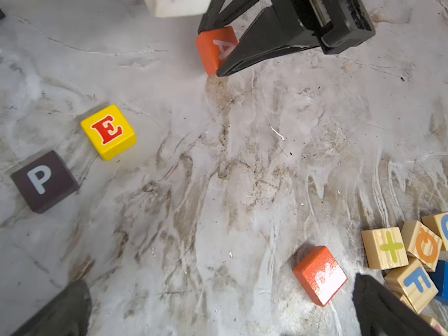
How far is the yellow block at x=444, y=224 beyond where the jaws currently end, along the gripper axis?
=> 124 mm forward.
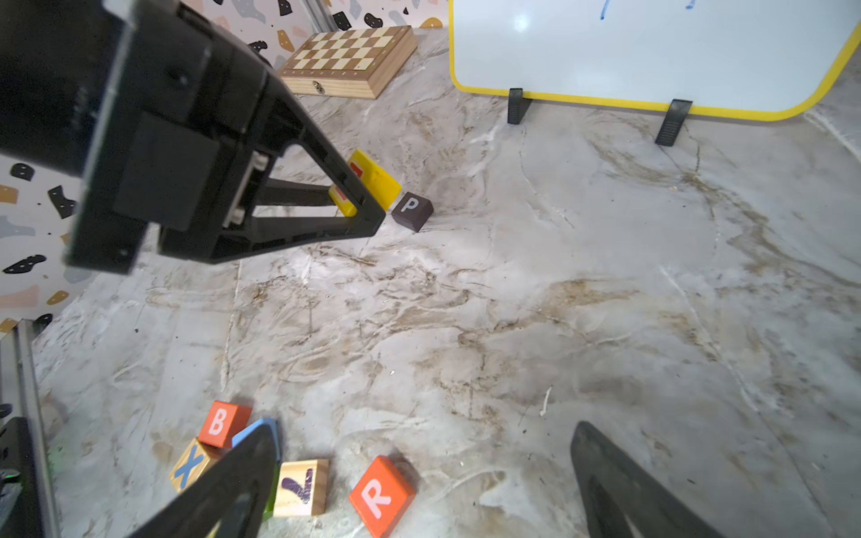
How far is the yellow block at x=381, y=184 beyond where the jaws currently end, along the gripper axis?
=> 98 mm forward.
